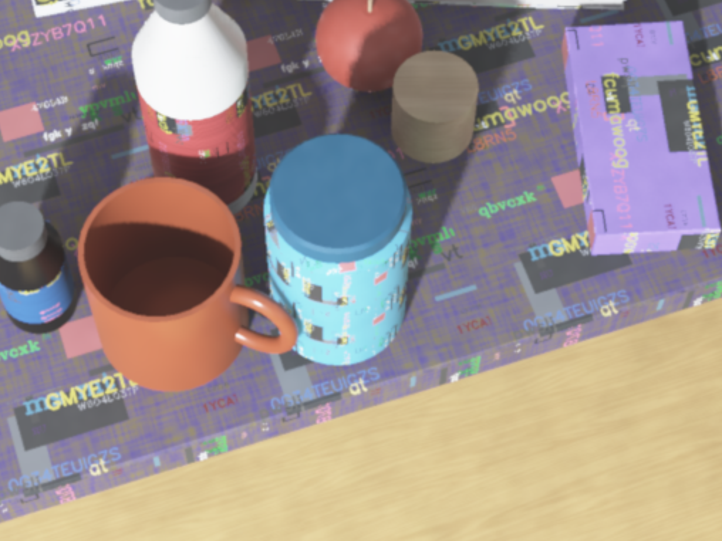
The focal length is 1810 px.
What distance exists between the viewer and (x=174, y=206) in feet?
3.280

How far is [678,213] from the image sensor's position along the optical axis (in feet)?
3.440

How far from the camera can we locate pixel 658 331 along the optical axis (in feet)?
5.884

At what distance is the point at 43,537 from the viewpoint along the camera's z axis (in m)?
1.690

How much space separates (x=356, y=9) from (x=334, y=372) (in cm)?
21.7

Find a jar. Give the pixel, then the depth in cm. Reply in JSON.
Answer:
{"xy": [338, 246], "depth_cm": 90.7}

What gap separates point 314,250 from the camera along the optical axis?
0.908 metres

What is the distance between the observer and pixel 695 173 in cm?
106.1

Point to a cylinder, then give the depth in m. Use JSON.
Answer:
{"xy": [434, 107], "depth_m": 1.053}

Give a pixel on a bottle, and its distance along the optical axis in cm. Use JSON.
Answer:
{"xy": [30, 269], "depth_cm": 97.3}

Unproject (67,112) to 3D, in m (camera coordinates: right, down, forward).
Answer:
(-0.180, -0.097, 1.103)

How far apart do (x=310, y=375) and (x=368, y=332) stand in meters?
0.053

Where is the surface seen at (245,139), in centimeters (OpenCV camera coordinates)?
(-6.5, -7.4, 101.6)

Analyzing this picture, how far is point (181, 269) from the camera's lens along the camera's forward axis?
1.051 m

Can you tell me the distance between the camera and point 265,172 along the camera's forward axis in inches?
42.75
